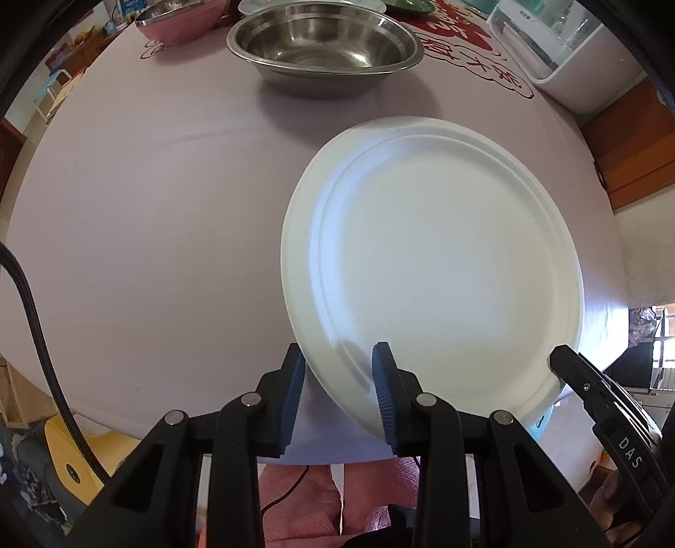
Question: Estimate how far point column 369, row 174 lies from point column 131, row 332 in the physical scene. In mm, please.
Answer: 183 millimeters

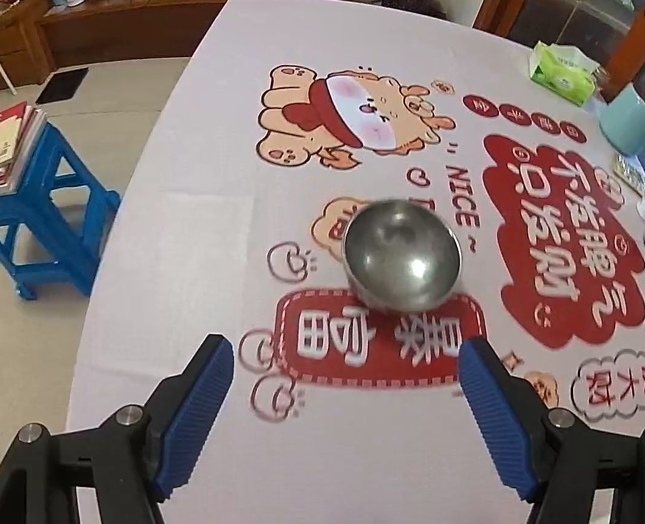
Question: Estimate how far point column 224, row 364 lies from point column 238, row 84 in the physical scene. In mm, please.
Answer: 476 millimeters

